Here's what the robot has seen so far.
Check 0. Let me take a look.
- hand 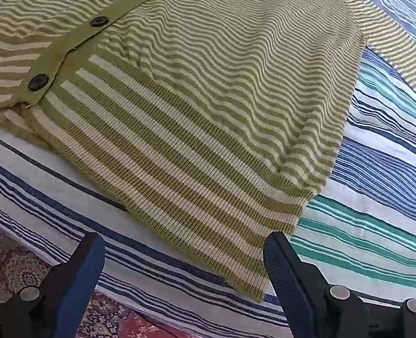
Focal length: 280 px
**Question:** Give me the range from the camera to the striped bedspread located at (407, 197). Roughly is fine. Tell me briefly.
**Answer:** Close to 18 cm.

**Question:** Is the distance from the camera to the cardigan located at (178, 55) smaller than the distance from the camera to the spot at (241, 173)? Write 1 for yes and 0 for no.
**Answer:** 0

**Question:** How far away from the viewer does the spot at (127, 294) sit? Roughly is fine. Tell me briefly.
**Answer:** 13 cm or so.

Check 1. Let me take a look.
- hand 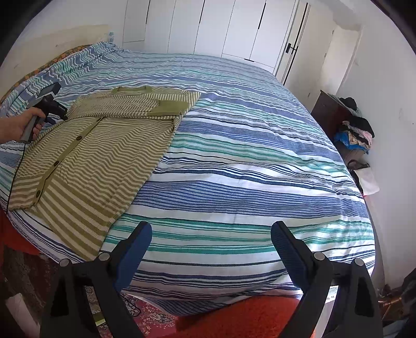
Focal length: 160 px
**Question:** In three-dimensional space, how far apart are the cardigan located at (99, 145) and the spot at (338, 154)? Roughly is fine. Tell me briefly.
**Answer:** Looks like 67 cm.

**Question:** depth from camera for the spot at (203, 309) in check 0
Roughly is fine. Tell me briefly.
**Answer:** 14 cm from the camera.

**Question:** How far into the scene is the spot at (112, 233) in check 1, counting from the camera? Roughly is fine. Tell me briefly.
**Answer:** Somewhere near 16 cm.

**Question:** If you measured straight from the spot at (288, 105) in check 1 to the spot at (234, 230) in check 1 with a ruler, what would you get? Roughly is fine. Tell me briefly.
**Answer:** Around 64 cm.

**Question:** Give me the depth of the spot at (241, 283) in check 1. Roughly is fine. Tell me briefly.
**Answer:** The camera is 15 cm from the spot at (241, 283) in check 1.

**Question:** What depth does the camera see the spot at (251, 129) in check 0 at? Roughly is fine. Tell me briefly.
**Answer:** Depth: 17 cm.

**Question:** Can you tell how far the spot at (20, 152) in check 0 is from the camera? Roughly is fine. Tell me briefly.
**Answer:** Approximately 14 cm.

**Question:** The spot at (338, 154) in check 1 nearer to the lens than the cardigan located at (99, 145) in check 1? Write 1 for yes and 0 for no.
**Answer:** 0

